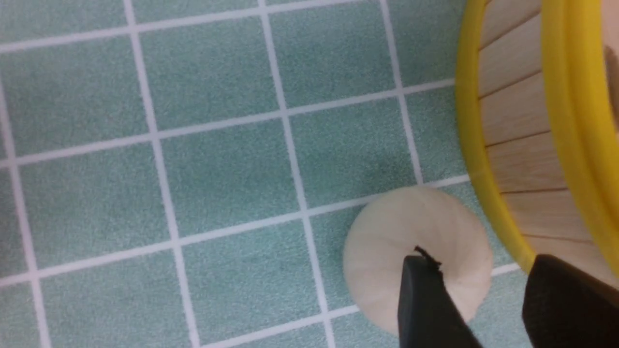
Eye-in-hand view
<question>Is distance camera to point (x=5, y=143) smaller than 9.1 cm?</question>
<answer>No</answer>
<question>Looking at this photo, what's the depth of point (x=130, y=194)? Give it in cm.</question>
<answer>Roughly 15.7 cm.</answer>
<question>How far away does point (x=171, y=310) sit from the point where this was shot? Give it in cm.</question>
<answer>Approximately 15.6 cm.</answer>
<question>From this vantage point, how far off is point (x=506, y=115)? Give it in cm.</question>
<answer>About 15.0 cm from the camera.</answer>
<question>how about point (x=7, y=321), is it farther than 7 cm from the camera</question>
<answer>Yes</answer>
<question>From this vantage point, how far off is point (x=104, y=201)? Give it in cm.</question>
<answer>15.5 cm.</answer>
